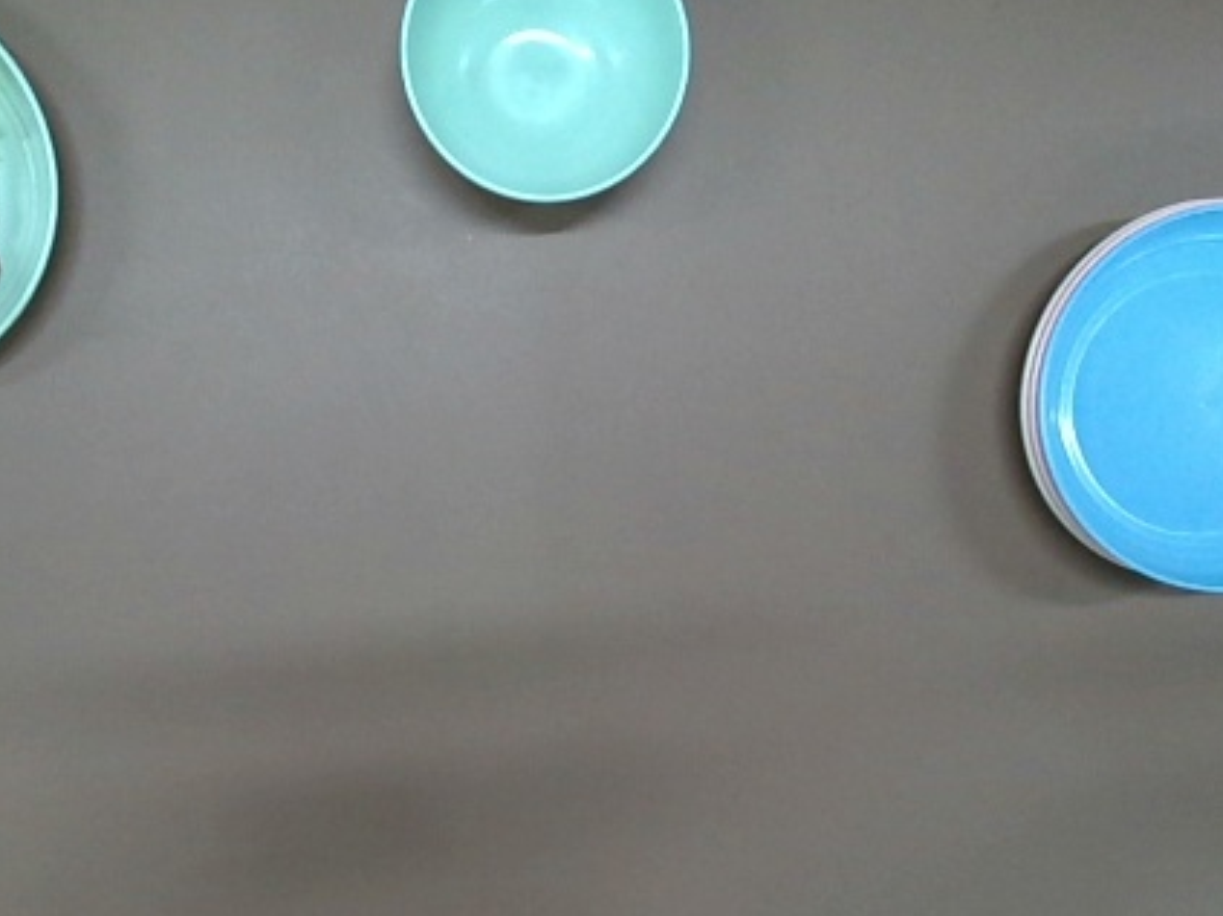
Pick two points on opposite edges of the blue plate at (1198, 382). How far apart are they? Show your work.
Physical span ≈ 19.9 cm
Opposite edges: (1199, 203), (1199, 588)
Span in the image = 588 − 203 = 385 px
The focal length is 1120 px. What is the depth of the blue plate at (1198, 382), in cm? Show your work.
Distance = focal length × physical span ÷ span in the image = 1120 × 19.9 ÷ 385 = 57.9 cm
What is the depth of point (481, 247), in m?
0.579
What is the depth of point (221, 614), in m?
0.603
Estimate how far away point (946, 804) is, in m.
0.634
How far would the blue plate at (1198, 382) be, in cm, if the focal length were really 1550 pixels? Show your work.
Distance = focal length × physical span ÷ span in the image = 1550 × 19.9 ÷ 385 = 80.1 cm
